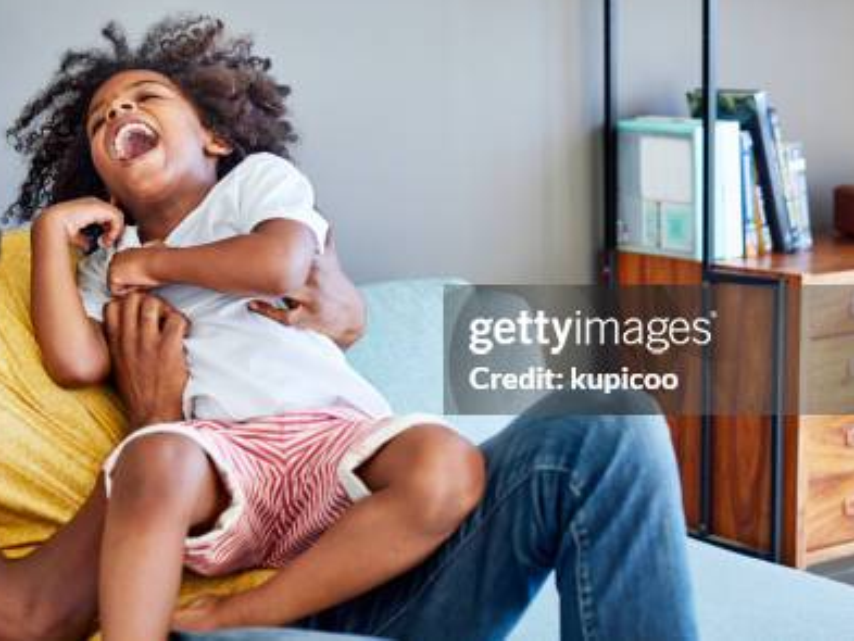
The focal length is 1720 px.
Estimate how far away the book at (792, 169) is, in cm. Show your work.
Edges: (773, 106), (798, 250)
Real span ≈ 26.6 cm
Span in the image = √((798 − 773)² + (250 − 106)²) = 146 px
Depth = focal length × real span ÷ span in the image = 1720 × 26.6 ÷ 146 = 313.4 cm
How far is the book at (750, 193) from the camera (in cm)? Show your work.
Edges: (746, 131), (751, 257)
Real span ≈ 22.5 cm
Span in the image = √((751 − 746)² + (257 − 131)²) = 126 px
Depth = focal length × real span ÷ span in the image = 1720 × 22.5 ÷ 126 = 307.1 cm
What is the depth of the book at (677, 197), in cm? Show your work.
Edges: (680, 117), (680, 257)
Real span ≈ 24.7 cm
Span in the image = 257 − 117 = 140 px
Depth = focal length × real span ÷ span in the image = 1720 × 24.7 ÷ 140 = 303.5 cm
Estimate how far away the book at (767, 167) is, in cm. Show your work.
Edges: (698, 89), (797, 250)
Real span ≈ 33.8 cm
Span in the image = √((797 − 698)² + (250 − 89)²) = 189 px
Depth = focal length × real span ÷ span in the image = 1720 × 33.8 ÷ 189 = 307.6 cm
